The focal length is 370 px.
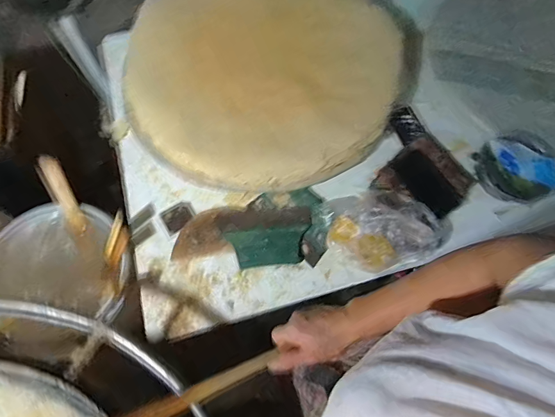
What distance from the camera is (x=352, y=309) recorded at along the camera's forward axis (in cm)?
50.2

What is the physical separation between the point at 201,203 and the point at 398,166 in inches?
18.13

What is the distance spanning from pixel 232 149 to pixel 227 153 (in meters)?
0.013

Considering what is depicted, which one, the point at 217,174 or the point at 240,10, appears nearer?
the point at 217,174

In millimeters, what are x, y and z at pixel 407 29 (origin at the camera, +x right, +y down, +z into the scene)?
(347, -479, 992)

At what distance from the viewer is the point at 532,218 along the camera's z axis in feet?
2.639

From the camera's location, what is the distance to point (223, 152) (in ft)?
2.533

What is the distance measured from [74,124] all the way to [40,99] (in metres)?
0.140

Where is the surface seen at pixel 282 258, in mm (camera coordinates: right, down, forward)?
(10, 103, 773)

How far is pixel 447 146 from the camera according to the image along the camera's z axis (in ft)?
2.948

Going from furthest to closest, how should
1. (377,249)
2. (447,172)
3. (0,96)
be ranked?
(0,96) > (447,172) > (377,249)

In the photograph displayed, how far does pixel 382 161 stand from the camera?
2.830 ft

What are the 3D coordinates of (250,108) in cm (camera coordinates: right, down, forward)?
(-5.7, -21.5, 79.5)

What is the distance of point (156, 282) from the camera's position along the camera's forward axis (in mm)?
756

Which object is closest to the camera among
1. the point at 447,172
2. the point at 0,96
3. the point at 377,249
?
the point at 377,249

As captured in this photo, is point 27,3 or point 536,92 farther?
point 536,92

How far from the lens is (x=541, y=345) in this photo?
227 mm

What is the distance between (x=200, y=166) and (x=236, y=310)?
302 mm

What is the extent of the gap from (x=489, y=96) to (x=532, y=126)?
0.124 meters

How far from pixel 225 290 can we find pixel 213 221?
14.7 cm

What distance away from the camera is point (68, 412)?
50.4cm

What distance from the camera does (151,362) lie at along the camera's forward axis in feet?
1.816

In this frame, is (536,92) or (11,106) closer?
(536,92)
